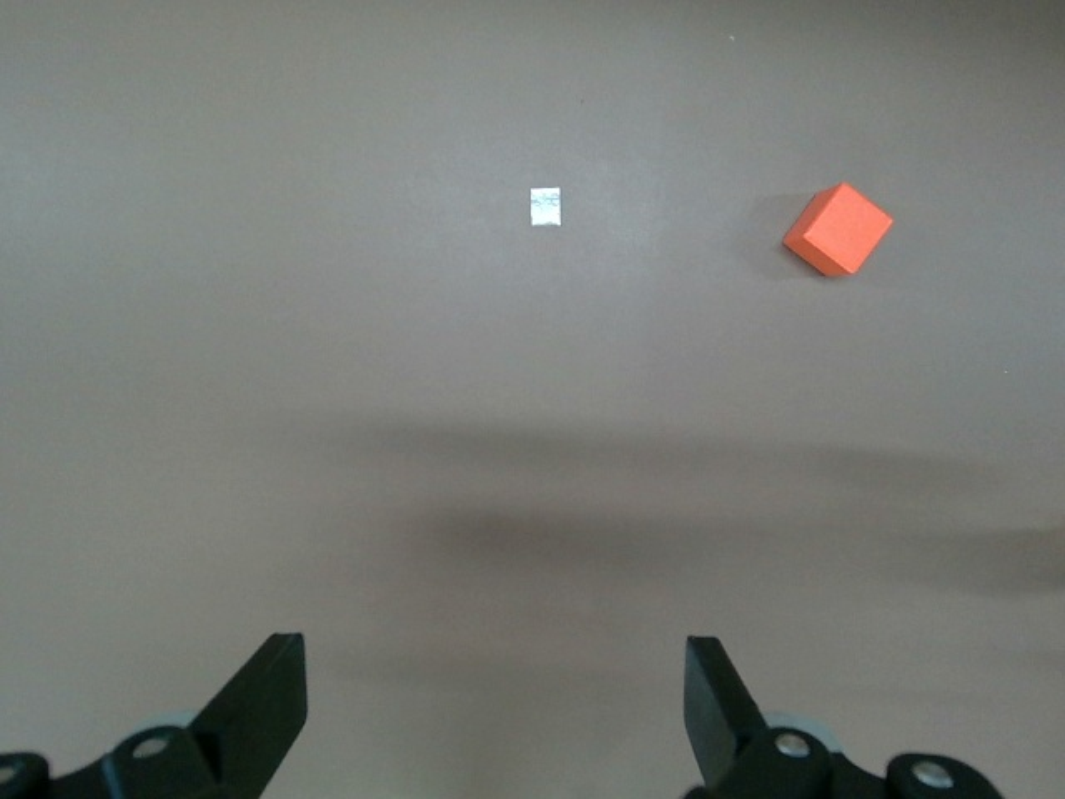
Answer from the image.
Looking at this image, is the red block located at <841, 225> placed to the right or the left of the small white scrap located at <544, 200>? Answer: right
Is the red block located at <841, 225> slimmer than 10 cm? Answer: yes
